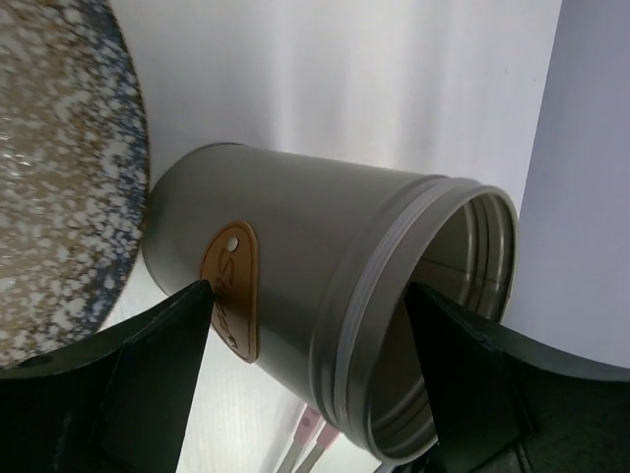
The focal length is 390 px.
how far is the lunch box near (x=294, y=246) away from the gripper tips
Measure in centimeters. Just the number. 2.8
